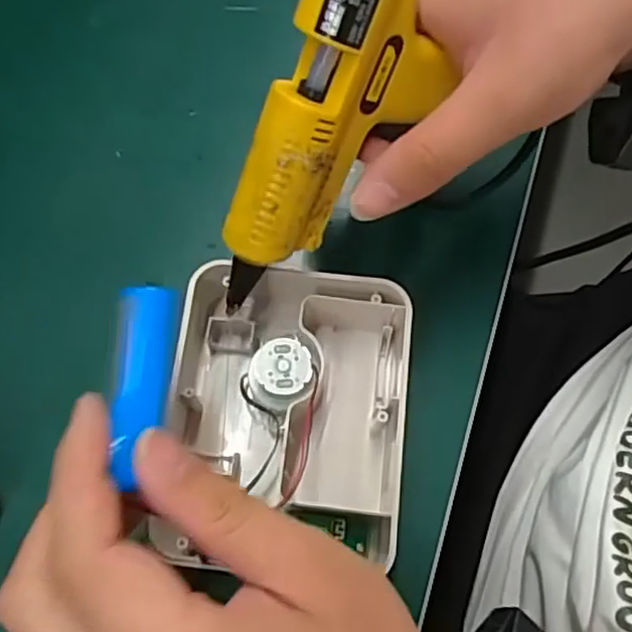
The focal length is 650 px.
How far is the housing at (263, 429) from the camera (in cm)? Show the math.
Edges: (386, 279), (386, 572)
Physical span ≈ 12.8 cm
Span in the image = 572 - 279 = 293 px
Depth = focal length * physical span / span in the image = 650 * 12.8 / 293 = 28.4 cm
